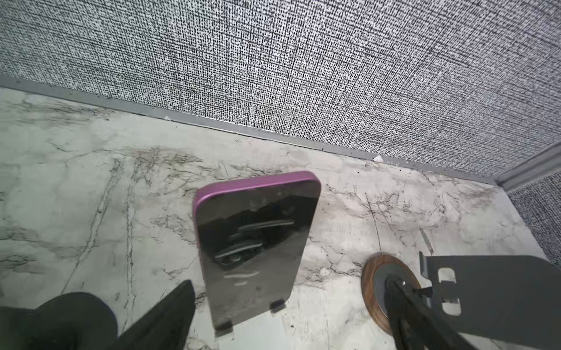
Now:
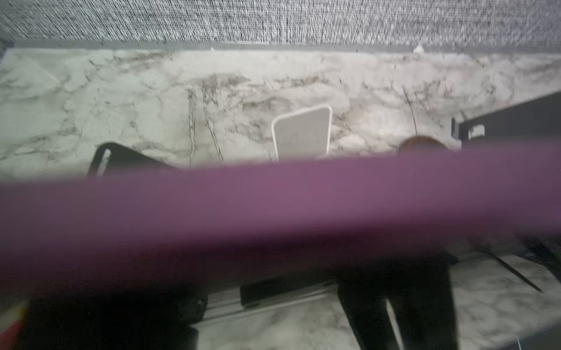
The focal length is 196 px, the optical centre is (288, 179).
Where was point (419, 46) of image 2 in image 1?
[378, 156]
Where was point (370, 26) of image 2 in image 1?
[336, 130]
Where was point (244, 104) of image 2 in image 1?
[186, 189]
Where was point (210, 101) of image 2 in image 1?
[141, 180]
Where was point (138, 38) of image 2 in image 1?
[74, 86]
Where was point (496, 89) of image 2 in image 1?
[446, 209]
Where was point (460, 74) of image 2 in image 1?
[415, 190]
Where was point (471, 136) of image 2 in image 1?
[441, 279]
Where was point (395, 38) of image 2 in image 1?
[358, 144]
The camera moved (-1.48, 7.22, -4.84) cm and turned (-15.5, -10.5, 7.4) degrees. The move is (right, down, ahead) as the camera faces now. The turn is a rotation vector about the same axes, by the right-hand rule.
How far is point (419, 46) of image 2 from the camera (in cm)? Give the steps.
In image 1: (378, 156)
Lens distortion: small, but non-square pixels can throw off triangulation
Depth by eye ≈ 39.7 cm
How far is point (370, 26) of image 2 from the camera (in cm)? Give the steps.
In image 1: (336, 130)
Lens distortion: small, but non-square pixels can throw off triangulation
Depth by eye ≈ 38.3 cm
